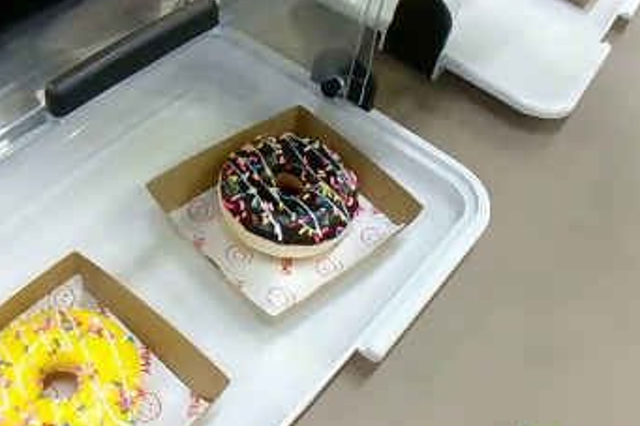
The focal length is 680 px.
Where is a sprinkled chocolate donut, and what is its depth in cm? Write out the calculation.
Location: (286, 188)
Endpoints: (244, 145), (333, 245)
Size in pixels = sqrt((333 - 244)^2 + (245 - 145)^2) = 134 px
Real size ≈ 9.2 cm
Distance = focal length * real size / size in pixels = 680 * 9.2 / 134 = 46.7 cm
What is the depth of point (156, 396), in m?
0.379
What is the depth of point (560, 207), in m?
0.536
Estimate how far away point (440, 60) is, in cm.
59.1
